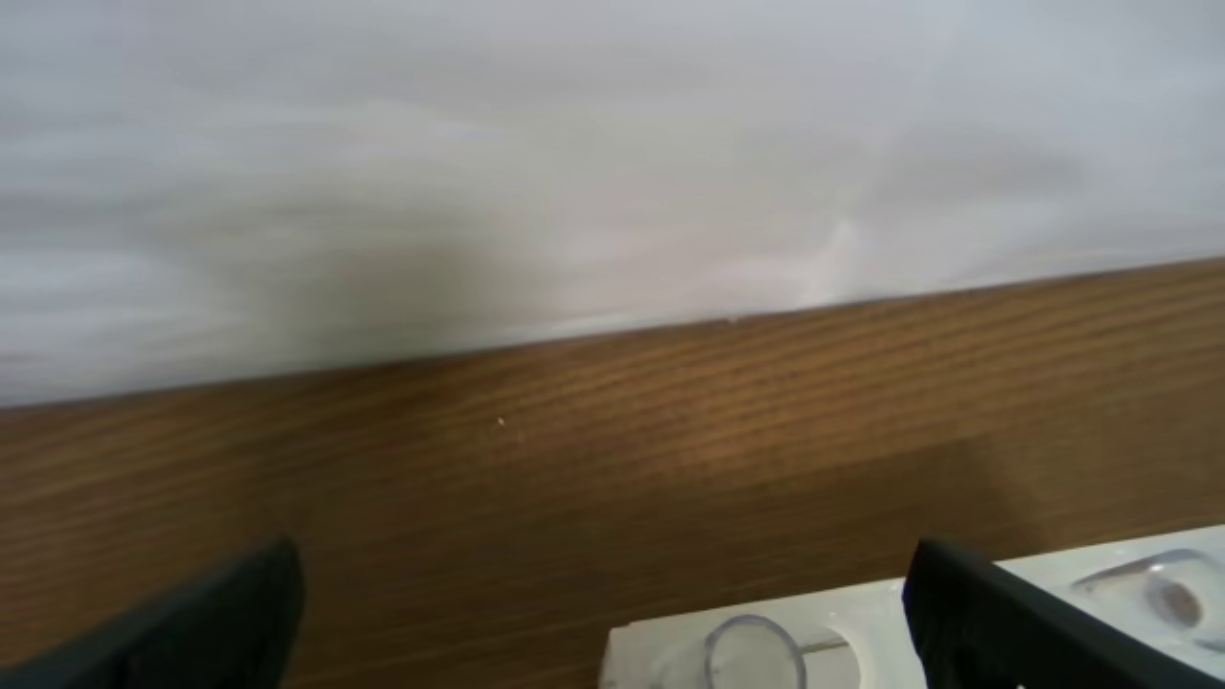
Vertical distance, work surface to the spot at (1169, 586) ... 9cm.
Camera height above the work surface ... 24cm.
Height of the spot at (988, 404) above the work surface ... 0cm.
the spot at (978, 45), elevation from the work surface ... 13cm.
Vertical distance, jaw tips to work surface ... 14cm.
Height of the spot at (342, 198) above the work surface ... 9cm.
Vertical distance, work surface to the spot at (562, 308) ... 2cm.
